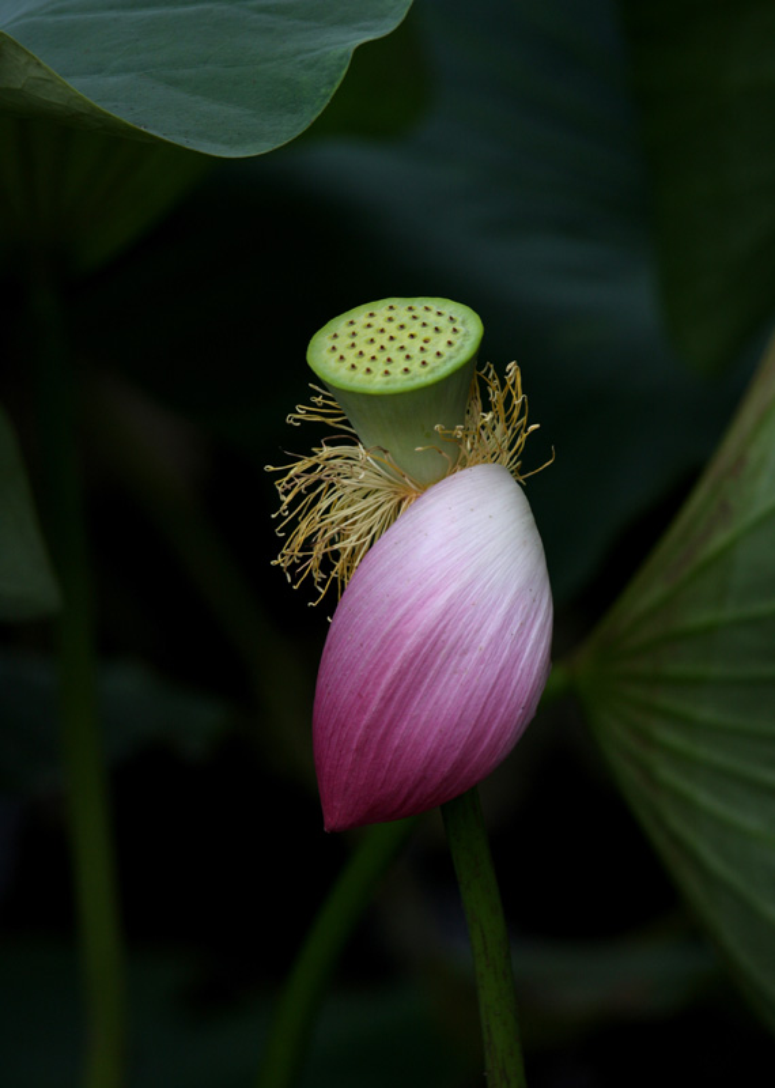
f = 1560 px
Between point <399, 673> and point <318, 14>, the one that comes first in depth is point <399, 673>.
A string stretched from the green seed pod at <401, 376> to point <403, 679> would measure 2.9 inches.
Looking through the camera, the green seed pod at <401, 376> is about 15.0 inches away.
The Euclidean distance from point <318, 14> to point <399, 673> measures 9.3 inches.
Seen from the camera, point <403, 679> lies at a depth of 14.5 inches.
Point <431, 328> lies at roughly 15.4 inches from the camera.
